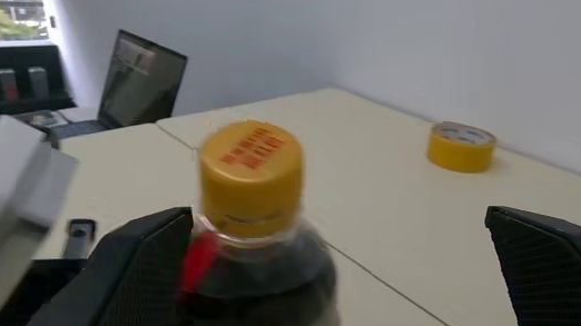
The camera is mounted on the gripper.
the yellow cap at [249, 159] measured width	2.7 cm
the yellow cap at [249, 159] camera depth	11.2 cm
